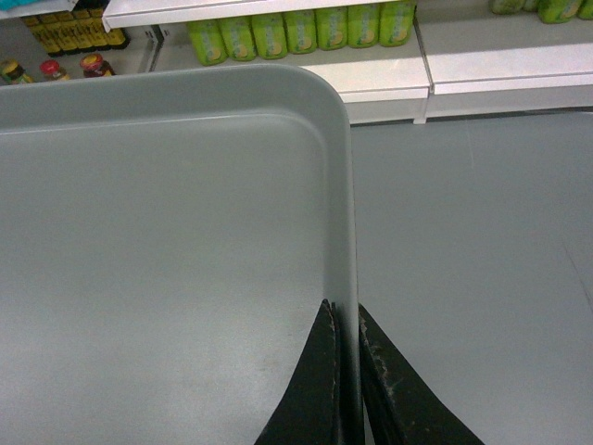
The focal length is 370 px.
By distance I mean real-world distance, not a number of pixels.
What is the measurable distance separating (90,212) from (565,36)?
1442mm

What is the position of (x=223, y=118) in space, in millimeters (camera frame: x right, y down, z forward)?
(-32, -43, 145)

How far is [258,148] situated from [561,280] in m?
0.99

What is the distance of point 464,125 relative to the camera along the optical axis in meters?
1.17

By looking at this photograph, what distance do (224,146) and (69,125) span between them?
7.3 centimetres

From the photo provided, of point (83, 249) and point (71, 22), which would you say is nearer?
point (83, 249)

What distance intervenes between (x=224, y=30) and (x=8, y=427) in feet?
4.08

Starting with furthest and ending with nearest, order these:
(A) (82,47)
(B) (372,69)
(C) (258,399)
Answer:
(A) (82,47)
(B) (372,69)
(C) (258,399)

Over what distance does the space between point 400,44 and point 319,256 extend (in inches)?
49.42

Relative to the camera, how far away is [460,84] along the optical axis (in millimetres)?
1062

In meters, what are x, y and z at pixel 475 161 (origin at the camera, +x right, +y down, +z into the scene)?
(0.508, -0.194, 1.087)

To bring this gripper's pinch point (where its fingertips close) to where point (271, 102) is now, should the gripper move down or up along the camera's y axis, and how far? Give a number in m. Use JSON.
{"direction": "up", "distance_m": 0.071}

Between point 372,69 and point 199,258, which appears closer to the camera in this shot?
point 199,258

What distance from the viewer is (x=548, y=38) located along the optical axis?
1124 mm

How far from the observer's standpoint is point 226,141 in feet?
0.46

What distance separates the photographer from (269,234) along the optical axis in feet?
0.39

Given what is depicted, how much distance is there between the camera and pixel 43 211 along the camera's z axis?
0.436 ft

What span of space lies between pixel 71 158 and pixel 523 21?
1.46 m

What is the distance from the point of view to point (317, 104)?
132mm

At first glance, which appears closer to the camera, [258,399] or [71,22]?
[258,399]

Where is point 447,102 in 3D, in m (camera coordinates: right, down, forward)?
(0.434, -0.380, 1.117)

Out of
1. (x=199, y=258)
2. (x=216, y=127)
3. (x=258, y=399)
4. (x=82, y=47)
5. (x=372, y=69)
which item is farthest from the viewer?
(x=82, y=47)

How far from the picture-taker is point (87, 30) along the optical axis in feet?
4.21

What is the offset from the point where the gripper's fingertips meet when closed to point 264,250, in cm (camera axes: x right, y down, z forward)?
(-2.1, -1.6, 1.5)

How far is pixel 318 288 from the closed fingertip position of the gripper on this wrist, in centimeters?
0.9

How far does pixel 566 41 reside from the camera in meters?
1.11

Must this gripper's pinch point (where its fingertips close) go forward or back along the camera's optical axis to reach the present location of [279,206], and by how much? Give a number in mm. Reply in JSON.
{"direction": "forward", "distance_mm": 23}
